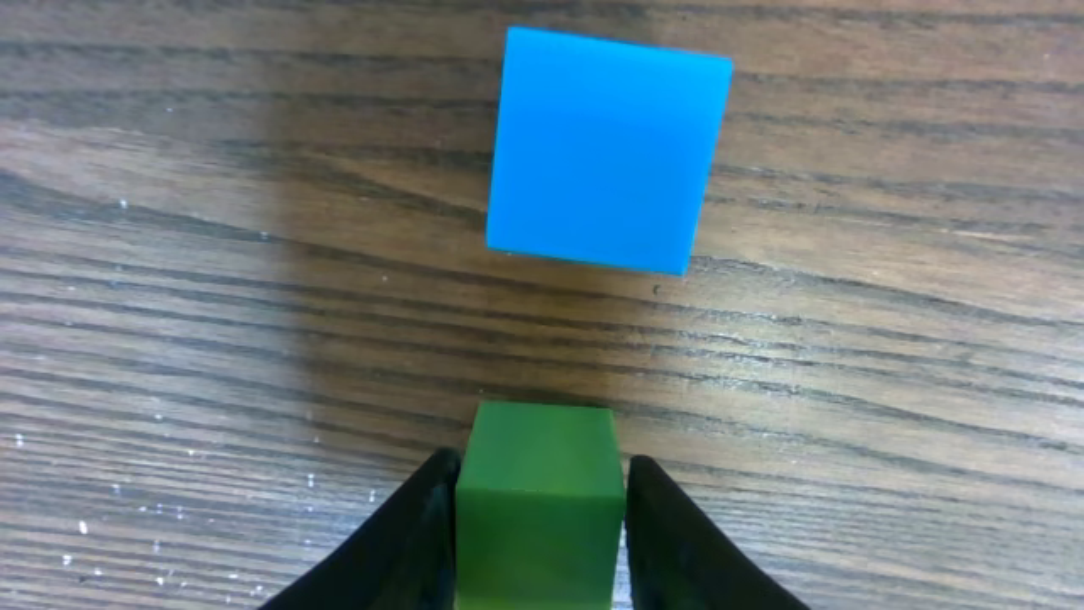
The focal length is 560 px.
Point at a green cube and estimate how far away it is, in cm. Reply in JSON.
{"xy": [539, 488], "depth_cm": 8.2}
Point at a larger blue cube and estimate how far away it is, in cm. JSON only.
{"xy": [612, 104], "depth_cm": 6.7}
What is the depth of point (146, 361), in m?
0.11
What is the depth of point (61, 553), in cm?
12.4
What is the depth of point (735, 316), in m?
0.10
